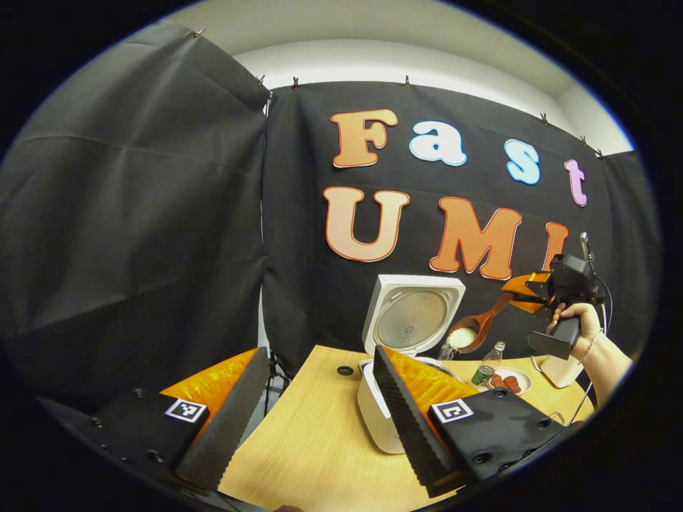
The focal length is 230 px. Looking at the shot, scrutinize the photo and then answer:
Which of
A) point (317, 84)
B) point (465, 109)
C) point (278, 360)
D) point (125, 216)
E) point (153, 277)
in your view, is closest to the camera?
point (125, 216)

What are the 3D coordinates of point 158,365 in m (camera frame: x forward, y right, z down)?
(0.395, -0.484, 0.341)

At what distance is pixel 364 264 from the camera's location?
2.789 ft

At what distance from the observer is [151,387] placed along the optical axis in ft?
1.149

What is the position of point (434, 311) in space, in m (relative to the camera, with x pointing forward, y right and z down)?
(0.493, 0.222, 0.146)

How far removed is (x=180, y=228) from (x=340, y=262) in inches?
22.96

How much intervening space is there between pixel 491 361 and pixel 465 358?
1.238ft

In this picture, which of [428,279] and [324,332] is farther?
[324,332]

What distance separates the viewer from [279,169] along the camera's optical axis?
886mm

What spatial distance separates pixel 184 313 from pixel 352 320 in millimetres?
637

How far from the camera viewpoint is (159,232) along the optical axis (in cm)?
42.4

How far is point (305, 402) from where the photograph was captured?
0.508 meters

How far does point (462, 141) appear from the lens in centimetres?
72.1

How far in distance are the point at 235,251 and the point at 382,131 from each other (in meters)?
0.784

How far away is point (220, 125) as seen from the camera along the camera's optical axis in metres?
0.586

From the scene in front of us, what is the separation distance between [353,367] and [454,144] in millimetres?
1047

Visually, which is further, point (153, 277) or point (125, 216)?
point (153, 277)

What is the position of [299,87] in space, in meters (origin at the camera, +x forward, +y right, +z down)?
(0.826, -0.178, -0.958)

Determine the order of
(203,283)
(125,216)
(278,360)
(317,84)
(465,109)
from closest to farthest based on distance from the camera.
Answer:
(125,216) → (203,283) → (465,109) → (317,84) → (278,360)

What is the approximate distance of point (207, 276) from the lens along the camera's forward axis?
61.7 centimetres

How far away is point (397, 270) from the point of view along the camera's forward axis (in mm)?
821

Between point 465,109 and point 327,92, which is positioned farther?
point 327,92

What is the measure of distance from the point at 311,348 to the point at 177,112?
123.3 cm
